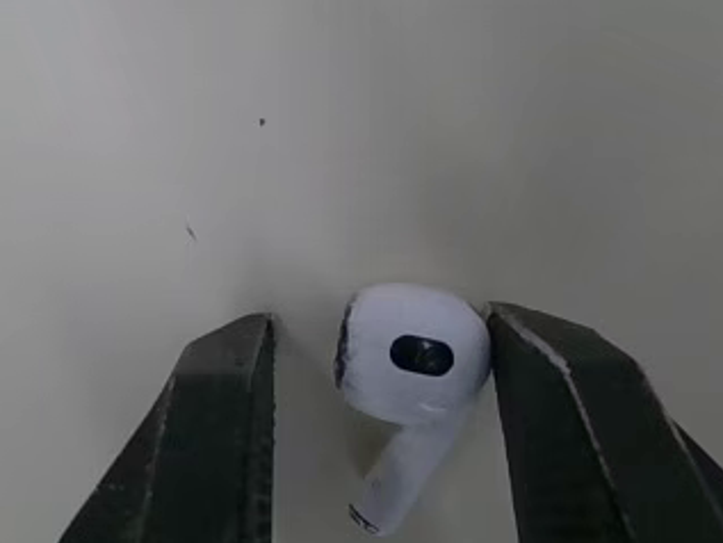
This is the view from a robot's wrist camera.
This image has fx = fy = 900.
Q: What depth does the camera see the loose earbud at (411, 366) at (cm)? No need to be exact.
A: 9 centimetres
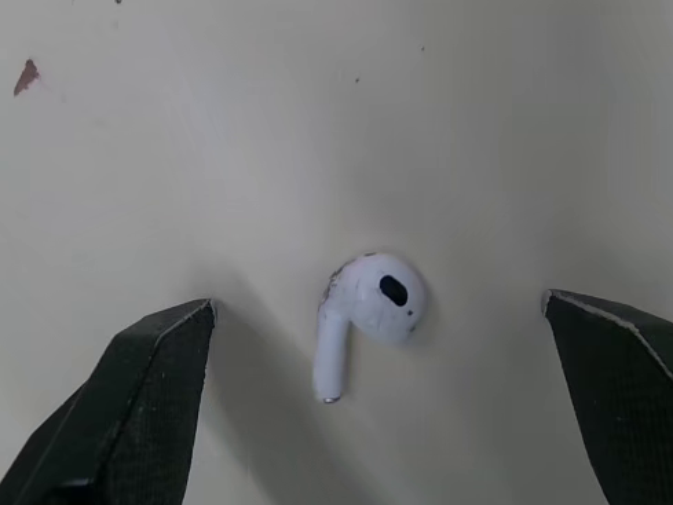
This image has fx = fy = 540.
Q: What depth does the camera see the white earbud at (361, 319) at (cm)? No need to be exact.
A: 10 centimetres
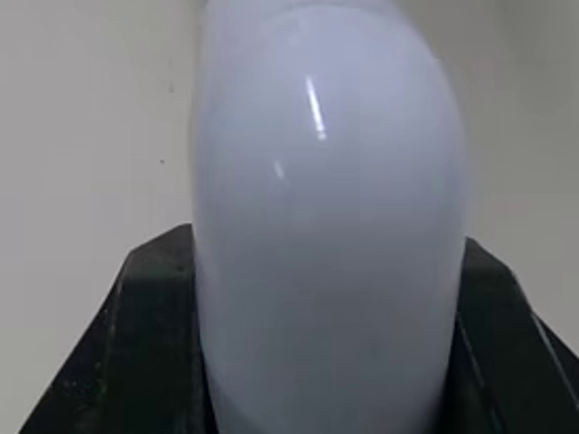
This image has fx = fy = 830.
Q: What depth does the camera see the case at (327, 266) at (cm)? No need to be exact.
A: 6 centimetres
